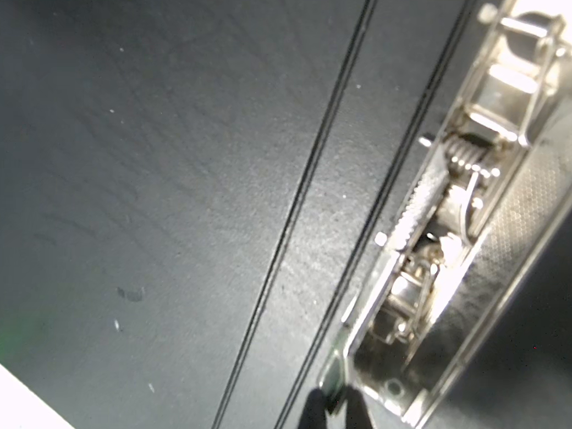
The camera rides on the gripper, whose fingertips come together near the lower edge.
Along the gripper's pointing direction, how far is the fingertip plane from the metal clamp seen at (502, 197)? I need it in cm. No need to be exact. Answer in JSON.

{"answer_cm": 1}

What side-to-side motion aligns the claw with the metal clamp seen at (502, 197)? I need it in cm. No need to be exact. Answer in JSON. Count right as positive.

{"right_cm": 4}

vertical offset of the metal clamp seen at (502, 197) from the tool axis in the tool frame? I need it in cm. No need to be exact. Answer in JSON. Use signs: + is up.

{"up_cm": 5}

